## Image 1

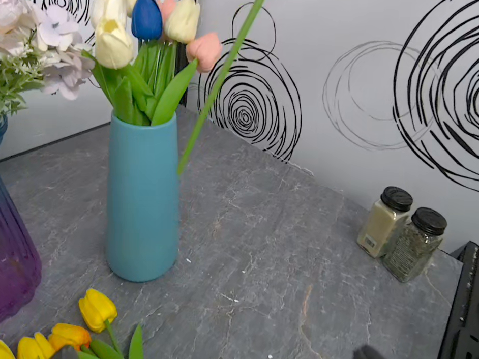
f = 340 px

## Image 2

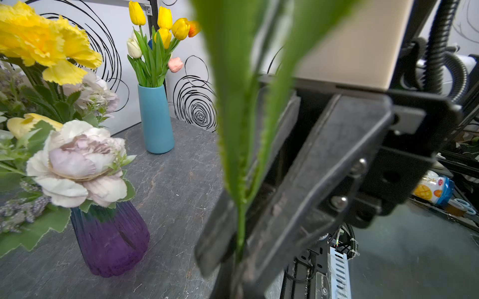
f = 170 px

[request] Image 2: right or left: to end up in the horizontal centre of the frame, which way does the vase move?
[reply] right
